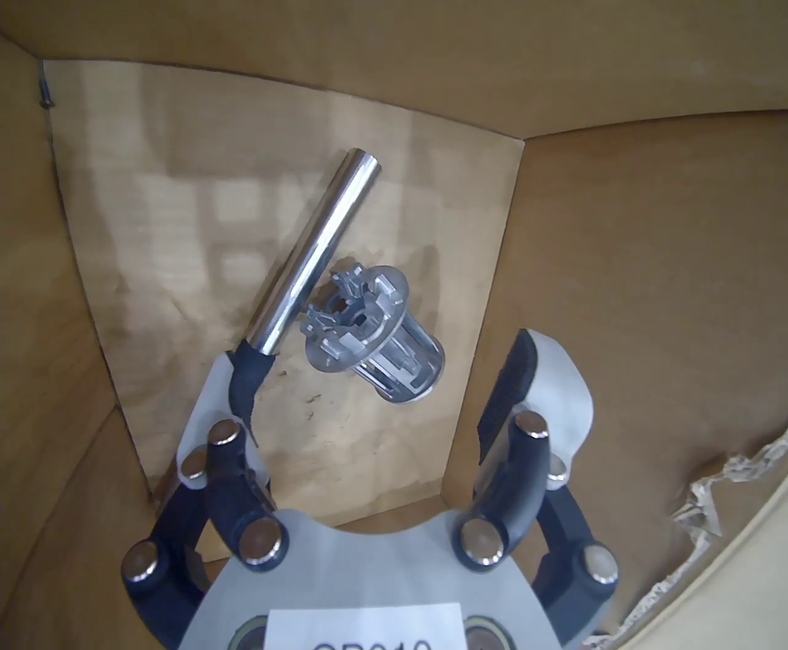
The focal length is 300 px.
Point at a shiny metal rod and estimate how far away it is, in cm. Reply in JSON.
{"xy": [313, 253], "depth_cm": 13.8}
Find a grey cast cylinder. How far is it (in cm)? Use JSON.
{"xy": [375, 335], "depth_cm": 13.1}
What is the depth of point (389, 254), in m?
0.167
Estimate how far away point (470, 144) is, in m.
0.159
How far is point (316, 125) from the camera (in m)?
0.128
